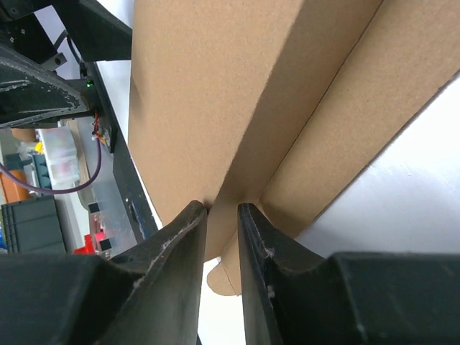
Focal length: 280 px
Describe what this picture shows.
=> Black gripper fingers are at the edge of a plain brown cardboard object, with more cardboard and a white surface beside it, and black mechanical parts and colourful clutter in the background.
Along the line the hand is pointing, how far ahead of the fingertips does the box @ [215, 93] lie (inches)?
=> 0.7 in
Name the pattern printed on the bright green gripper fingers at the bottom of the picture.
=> The gripper fingers at the bottom are black, not bright green, and have no visible printed pattern.
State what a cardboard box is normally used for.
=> Storing or shipping things
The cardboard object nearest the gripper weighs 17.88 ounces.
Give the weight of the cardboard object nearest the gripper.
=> 17.88 ounces
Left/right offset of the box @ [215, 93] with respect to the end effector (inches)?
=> 0.1 in left
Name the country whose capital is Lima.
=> Lima is the capital of Peru.
